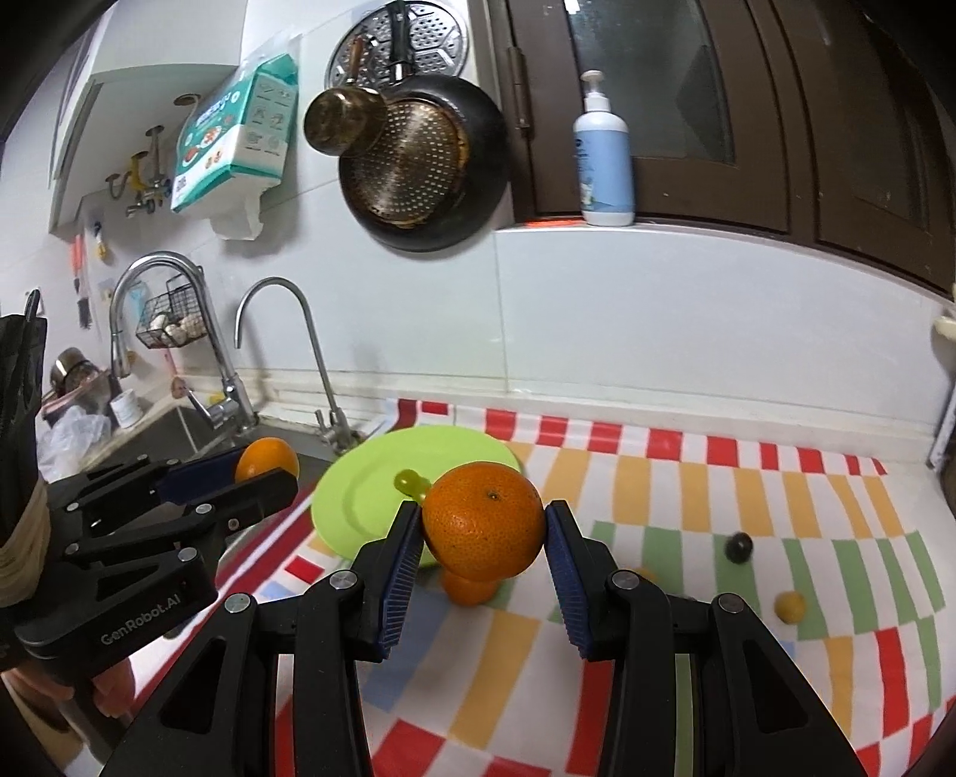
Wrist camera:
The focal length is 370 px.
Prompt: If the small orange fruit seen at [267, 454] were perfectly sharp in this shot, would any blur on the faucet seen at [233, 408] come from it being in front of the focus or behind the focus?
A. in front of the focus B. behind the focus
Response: B. behind the focus

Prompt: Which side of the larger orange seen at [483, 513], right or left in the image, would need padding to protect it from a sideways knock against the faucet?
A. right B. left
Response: B. left

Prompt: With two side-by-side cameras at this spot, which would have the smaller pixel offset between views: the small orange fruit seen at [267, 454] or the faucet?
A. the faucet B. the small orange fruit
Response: A. the faucet

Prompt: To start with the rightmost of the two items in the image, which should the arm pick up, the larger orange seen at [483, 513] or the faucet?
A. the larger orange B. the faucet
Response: A. the larger orange

